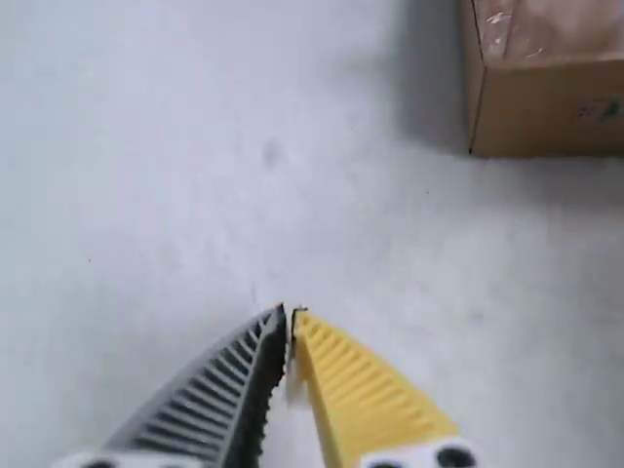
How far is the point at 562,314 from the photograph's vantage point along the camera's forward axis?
0.592ft

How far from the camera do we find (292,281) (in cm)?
20.4

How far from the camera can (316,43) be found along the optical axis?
275mm

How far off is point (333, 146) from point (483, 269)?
9.8 cm

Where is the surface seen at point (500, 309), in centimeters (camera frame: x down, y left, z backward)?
(3.1, -7.9, -18.5)

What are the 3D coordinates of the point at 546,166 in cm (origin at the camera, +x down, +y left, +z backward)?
(-3.3, -11.2, -21.2)

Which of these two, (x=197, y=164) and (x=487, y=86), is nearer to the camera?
(x=487, y=86)

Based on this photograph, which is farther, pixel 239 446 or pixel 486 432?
pixel 486 432

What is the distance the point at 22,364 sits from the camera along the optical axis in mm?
202

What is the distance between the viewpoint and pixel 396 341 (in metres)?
0.18

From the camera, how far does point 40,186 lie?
0.25m

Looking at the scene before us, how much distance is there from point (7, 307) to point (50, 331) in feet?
0.10

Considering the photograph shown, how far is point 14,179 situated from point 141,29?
13.6 centimetres

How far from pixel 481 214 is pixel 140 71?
231mm

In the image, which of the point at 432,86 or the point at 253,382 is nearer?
the point at 253,382

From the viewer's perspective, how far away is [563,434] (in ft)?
0.52

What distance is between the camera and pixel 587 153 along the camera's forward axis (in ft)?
0.68

